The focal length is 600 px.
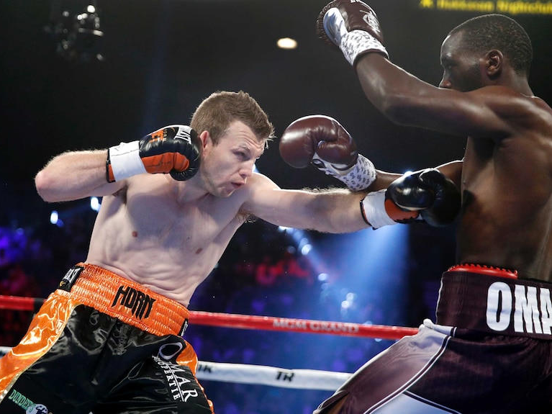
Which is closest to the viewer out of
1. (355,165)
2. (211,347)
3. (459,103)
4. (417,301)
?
(459,103)

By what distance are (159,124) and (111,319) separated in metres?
6.35

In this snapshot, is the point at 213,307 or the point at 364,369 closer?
the point at 364,369

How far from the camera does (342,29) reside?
1.80 meters

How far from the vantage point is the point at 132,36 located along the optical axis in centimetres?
685

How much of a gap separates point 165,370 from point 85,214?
6.11 meters

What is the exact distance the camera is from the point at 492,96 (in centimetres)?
149

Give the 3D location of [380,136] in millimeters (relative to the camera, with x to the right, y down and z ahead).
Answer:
(1338, -905, 7664)

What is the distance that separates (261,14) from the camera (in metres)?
6.56

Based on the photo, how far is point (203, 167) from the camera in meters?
2.04

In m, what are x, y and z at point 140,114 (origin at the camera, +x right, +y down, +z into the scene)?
(-1.77, -1.20, 7.82)

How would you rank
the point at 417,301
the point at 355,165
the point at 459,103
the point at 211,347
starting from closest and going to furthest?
the point at 459,103
the point at 355,165
the point at 211,347
the point at 417,301

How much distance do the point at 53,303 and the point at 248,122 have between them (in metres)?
0.87

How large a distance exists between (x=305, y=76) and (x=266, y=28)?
0.83m

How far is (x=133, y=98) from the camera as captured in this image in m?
7.70

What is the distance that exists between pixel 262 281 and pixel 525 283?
19.1ft

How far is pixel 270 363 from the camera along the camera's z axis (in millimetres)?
5871

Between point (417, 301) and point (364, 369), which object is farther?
point (417, 301)

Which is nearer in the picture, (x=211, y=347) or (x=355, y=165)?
(x=355, y=165)

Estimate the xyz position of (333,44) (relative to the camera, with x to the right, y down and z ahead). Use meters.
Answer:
(0.20, -0.55, 2.03)

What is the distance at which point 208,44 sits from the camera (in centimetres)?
703

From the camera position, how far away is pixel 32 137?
26.0 feet

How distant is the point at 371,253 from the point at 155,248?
259 inches
